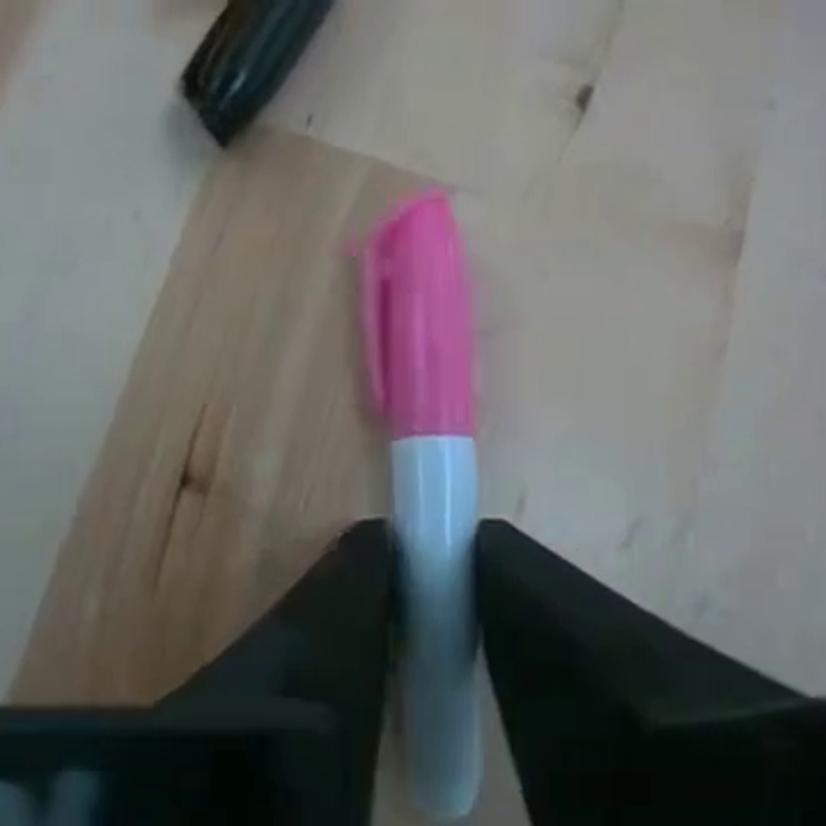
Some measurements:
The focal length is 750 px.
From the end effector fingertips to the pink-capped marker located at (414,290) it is 0.037 m.
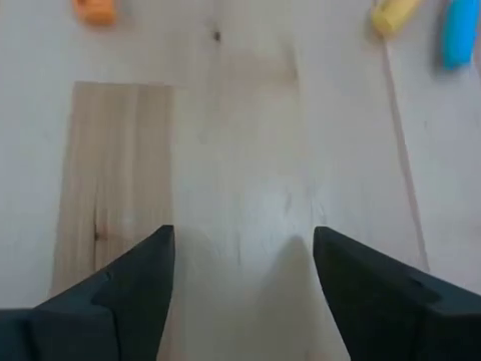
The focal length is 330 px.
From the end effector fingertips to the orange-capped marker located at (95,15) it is 0.103 m.
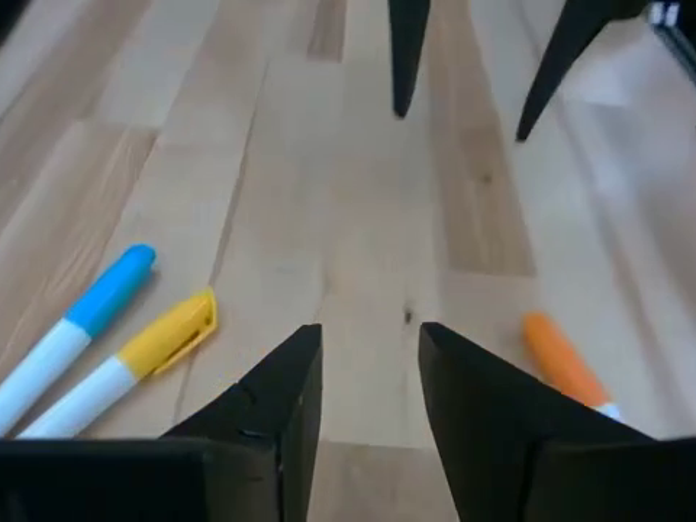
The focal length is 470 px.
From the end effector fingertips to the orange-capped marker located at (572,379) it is 0.087 m.
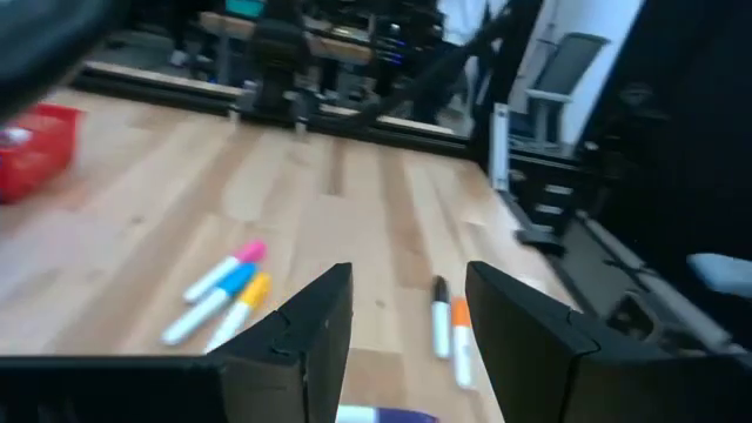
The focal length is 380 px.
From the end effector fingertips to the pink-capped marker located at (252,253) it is 0.244 m.
